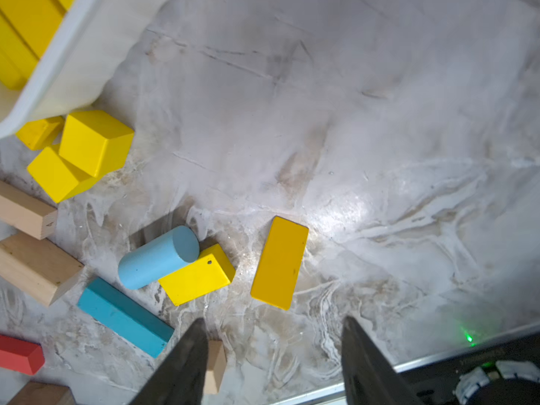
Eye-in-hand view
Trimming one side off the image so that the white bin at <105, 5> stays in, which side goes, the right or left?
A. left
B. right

B.

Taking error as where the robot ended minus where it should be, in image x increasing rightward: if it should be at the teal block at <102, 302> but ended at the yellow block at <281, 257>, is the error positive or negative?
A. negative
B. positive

B.

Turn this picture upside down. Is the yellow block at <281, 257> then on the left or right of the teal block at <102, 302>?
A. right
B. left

B.

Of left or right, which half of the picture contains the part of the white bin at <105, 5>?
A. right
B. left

B.

